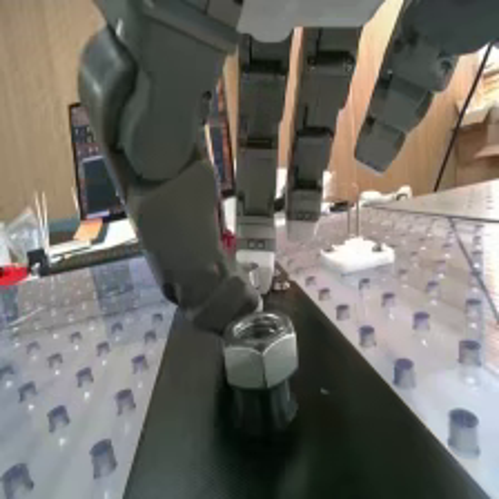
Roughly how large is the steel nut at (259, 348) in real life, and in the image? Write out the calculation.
Physical span ≈ 1.9 cm
Edge pixels: (256, 313), (263, 388)
Span in pixels = sqrt((263 - 256)^2 + (388 - 313)^2) = 75 px
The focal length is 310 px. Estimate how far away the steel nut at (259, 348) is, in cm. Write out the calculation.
Distance = focal length * physical span / span in pixels = 310 * 1.9 / 75 = 7.9 cm
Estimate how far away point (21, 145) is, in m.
2.449
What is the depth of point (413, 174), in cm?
283.6
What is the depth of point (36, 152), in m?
2.468
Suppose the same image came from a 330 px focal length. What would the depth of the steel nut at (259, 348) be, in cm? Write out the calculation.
Distance = focal length * physical span / span in pixels = 330 * 1.9 / 75 = 8.4 cm
